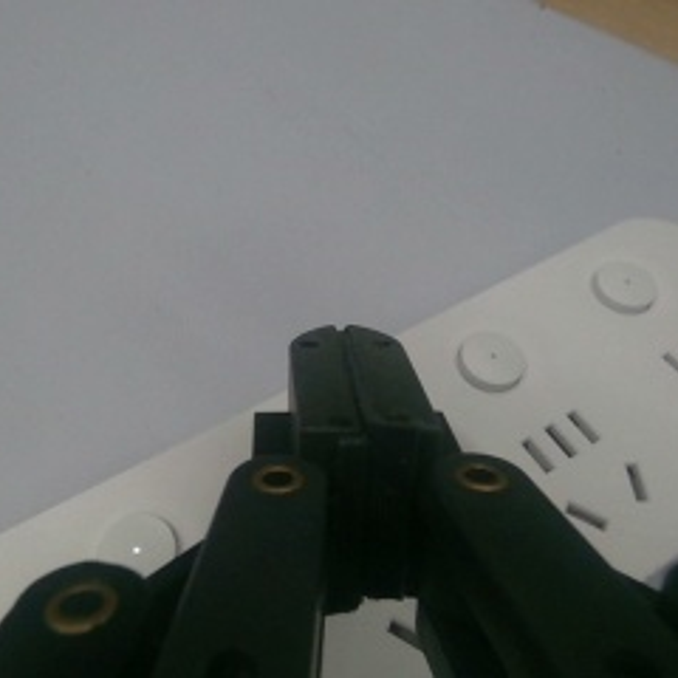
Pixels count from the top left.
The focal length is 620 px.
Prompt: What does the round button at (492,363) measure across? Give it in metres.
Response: 0.014m

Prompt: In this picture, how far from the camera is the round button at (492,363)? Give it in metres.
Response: 0.129m

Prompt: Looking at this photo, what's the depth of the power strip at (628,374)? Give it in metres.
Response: 0.133m

